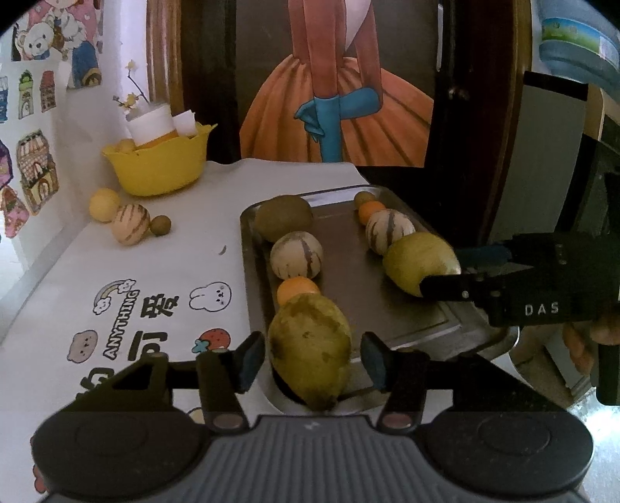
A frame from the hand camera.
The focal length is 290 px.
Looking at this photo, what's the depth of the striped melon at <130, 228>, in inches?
approximately 11.5 in
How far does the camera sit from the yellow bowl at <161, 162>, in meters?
approximately 0.379 m
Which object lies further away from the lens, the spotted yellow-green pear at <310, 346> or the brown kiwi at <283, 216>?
the brown kiwi
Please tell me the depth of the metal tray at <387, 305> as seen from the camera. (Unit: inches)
approximately 9.2 in
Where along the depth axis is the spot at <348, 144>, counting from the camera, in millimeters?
approximately 798 mm
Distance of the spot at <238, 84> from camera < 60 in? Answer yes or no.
yes
